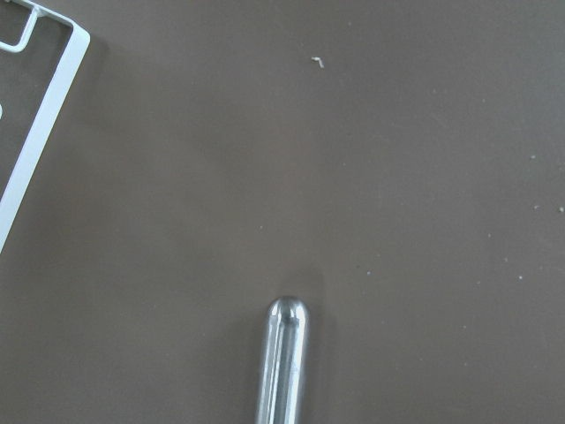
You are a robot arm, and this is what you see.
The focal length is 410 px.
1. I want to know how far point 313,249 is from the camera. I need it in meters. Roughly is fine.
0.22
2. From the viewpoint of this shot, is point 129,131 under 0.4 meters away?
yes
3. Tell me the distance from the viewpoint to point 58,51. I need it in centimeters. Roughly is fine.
23
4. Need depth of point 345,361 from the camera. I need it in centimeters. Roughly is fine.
22
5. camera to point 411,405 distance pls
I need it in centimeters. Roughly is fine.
22
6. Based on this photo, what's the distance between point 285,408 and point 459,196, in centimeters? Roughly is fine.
14
